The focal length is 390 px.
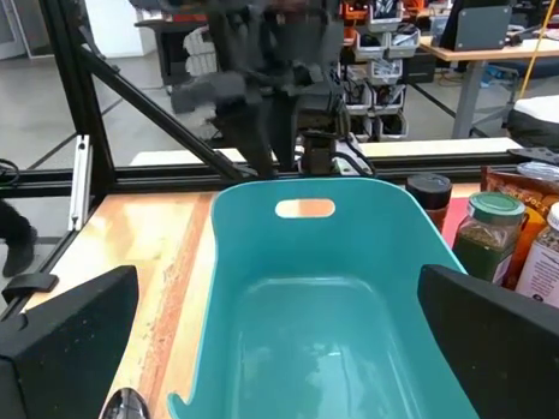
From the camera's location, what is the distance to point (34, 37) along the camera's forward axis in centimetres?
500.3

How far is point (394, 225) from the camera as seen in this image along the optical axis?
0.387m

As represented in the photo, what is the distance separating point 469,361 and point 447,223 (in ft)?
1.298

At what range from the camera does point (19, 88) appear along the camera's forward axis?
14.531ft

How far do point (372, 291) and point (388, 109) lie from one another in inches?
76.80

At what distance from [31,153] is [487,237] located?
321.0 cm

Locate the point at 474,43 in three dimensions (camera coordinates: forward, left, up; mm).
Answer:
(1972, -934, 801)

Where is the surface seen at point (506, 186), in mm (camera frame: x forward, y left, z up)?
(410, -225, 23)

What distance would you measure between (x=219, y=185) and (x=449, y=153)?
40.1cm

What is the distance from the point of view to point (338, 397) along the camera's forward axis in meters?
0.322

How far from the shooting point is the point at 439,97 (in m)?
3.631

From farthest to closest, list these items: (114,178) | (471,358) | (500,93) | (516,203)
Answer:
(500,93) → (114,178) → (516,203) → (471,358)

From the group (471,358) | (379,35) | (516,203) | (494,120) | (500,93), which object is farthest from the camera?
(500,93)

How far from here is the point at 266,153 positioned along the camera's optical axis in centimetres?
34.9

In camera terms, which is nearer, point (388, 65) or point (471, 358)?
point (471, 358)

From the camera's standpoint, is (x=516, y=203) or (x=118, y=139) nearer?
(x=516, y=203)

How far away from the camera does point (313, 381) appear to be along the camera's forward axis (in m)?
0.334

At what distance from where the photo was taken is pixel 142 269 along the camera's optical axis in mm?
472

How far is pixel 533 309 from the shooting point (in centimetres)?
8.0

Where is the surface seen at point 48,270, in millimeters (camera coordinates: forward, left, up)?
(468, 296, -79)

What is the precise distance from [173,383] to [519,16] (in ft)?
9.066

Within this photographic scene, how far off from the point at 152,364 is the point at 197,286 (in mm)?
113

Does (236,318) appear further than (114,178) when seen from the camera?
No
